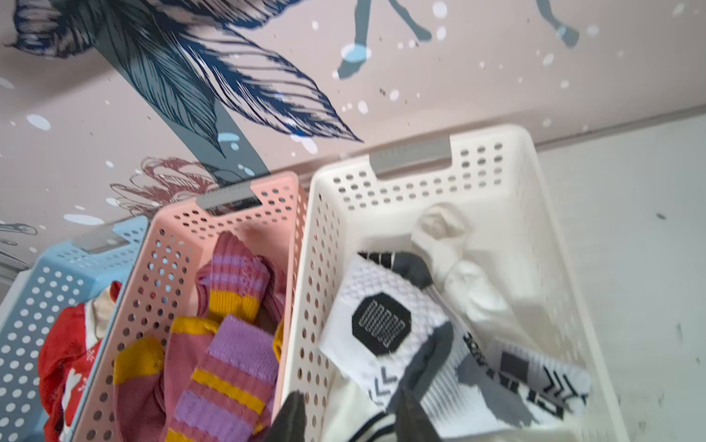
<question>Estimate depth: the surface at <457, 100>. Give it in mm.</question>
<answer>Around 367 millimeters.</answer>
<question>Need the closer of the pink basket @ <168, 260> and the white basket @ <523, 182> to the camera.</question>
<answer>The white basket.</answer>
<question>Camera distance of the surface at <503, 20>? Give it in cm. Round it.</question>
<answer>Around 31 centimeters.</answer>
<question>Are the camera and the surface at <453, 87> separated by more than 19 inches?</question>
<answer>No.</answer>
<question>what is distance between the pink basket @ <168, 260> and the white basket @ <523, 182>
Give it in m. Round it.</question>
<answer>Around 0.42 meters.</answer>
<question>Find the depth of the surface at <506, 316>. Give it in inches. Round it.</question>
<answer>Around 11 inches.</answer>
